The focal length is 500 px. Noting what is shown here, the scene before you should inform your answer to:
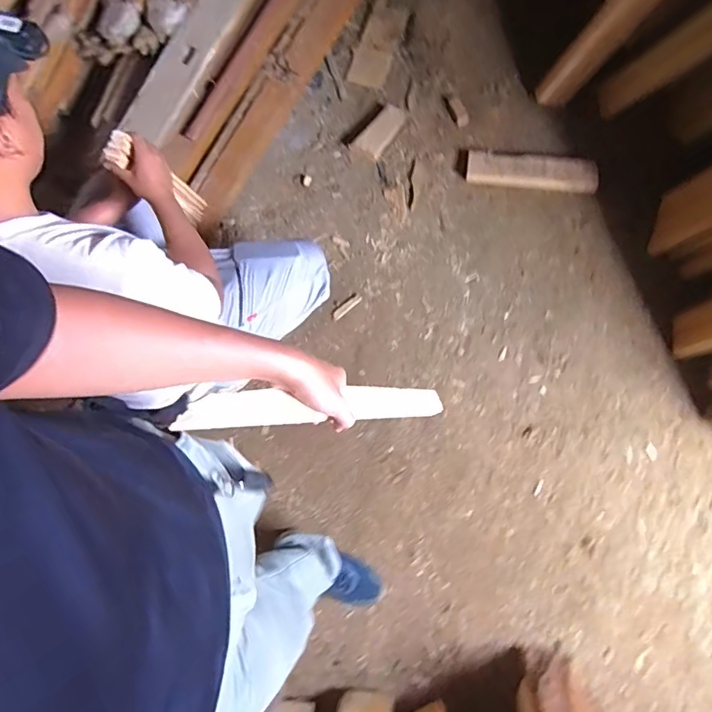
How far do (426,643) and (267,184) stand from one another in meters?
1.435

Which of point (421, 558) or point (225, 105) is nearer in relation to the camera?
point (421, 558)

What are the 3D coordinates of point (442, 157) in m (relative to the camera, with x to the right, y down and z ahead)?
(0.287, -0.657, 1.654)

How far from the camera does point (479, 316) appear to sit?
1520 millimetres

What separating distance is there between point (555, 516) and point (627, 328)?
0.614m

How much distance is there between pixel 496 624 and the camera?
1.290 metres

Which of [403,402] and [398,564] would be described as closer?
[403,402]

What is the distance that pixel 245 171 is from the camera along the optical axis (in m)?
1.569

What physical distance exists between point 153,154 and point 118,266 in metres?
0.440

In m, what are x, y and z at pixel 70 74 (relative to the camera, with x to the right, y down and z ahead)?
(-0.918, -0.904, 1.606)

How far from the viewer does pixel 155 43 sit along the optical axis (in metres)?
1.488

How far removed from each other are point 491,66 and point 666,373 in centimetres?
115.8

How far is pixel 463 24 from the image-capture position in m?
1.740

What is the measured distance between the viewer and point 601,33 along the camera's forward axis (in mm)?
1437

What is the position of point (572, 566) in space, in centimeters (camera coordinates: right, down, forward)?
(56.9, 55.5, 131.8)

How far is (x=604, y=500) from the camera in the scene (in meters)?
1.377

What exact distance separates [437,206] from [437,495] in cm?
90.4

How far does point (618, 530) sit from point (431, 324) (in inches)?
30.23

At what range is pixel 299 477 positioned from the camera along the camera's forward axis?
140.1cm

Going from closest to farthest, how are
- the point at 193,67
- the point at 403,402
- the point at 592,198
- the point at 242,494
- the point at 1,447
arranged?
the point at 1,447, the point at 242,494, the point at 403,402, the point at 193,67, the point at 592,198

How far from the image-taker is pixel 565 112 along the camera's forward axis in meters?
1.695

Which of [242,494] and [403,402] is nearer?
[242,494]

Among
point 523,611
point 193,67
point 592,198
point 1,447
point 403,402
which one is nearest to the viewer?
point 1,447
